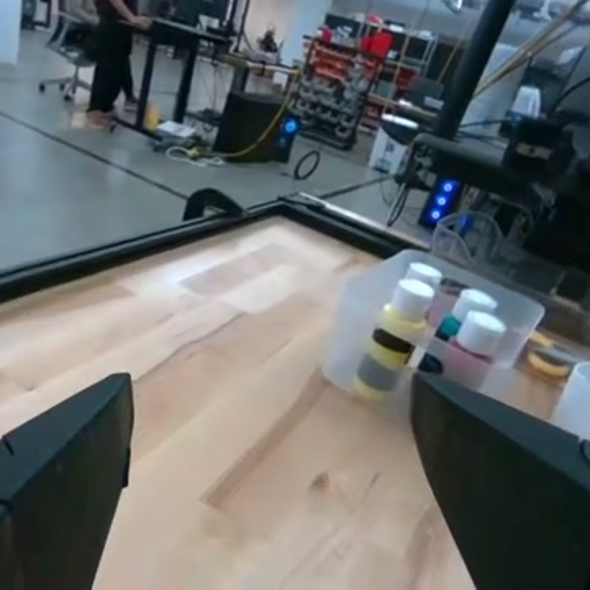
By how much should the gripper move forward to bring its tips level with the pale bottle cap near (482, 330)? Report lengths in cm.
roughly 24.0 cm
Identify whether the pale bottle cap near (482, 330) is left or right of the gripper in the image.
right
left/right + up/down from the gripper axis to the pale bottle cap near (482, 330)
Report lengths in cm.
right 16.5 cm, down 8.9 cm
